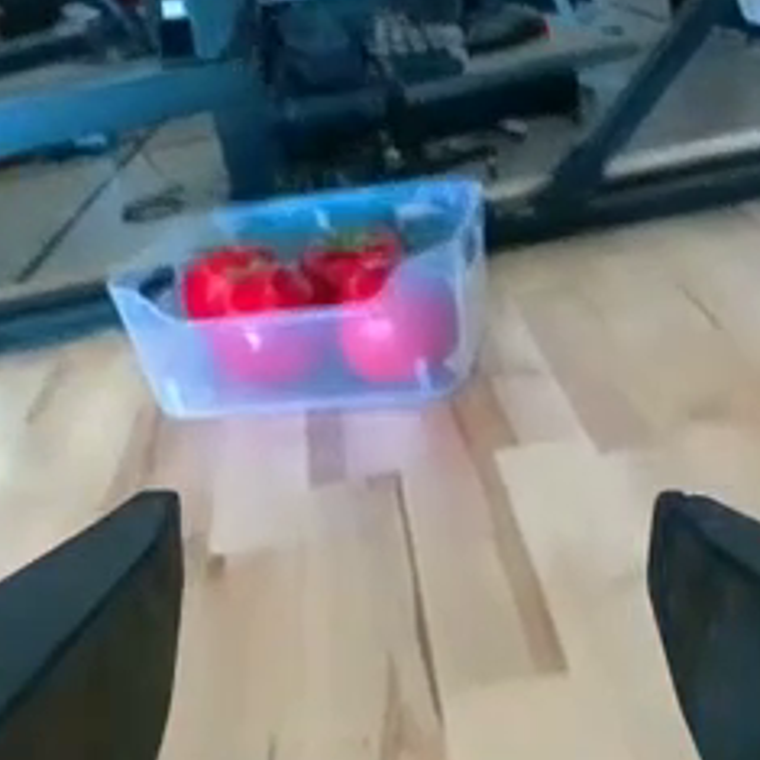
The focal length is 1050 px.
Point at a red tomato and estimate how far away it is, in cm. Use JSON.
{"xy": [263, 347], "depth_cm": 55.6}
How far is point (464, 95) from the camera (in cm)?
107.7
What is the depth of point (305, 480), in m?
0.497
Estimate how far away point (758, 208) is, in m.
0.712
